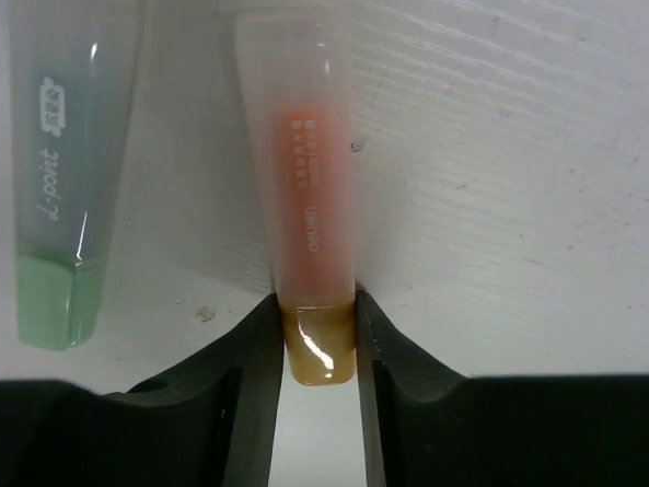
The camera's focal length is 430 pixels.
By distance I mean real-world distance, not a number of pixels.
The direct distance between the spot at [485, 139] and the spot at [641, 132] works out to 41 mm.
The z-distance from the camera to the spot at [485, 139] is 113 mm.
The distance between the lens and the spot at [535, 33] is 96 mm.
Of the spot at [205, 316] and the spot at [509, 54], the one sitting further away is the spot at [205, 316].
The camera is separated from the spot at [73, 136] by 107 mm.
The z-distance from the camera to the spot at [641, 132] is 110 mm.
